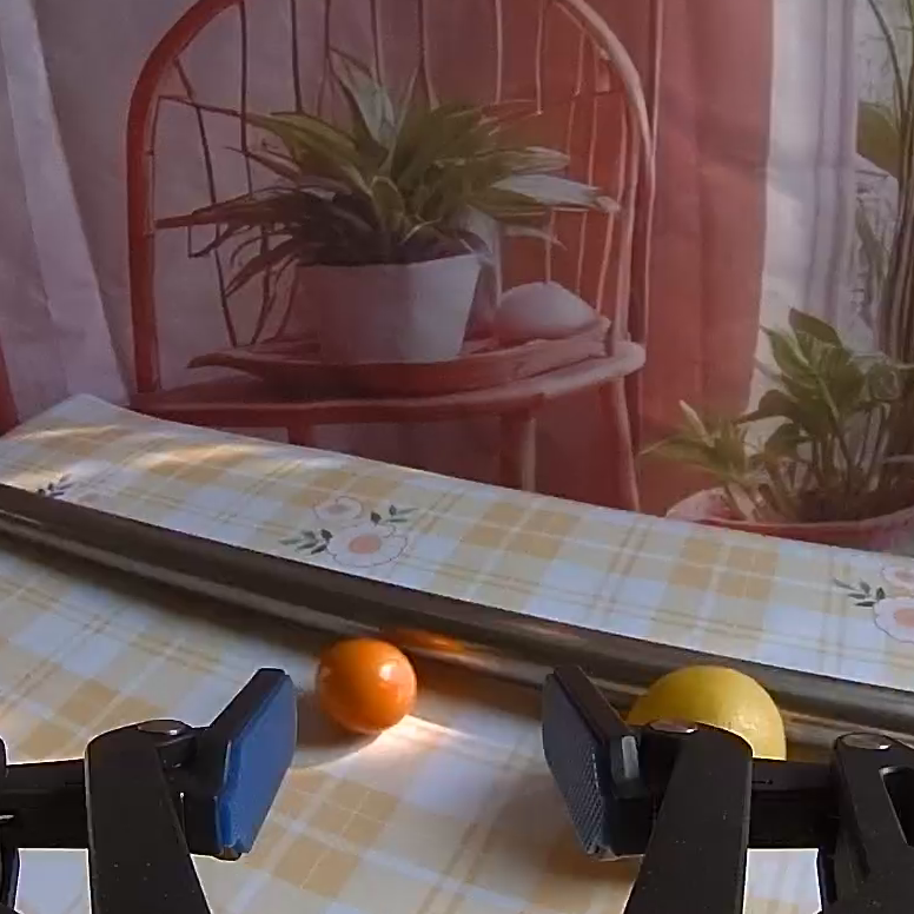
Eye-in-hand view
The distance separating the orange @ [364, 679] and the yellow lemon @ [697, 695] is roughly 12.0 centimeters.
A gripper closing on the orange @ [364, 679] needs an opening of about 3.7 centimeters.
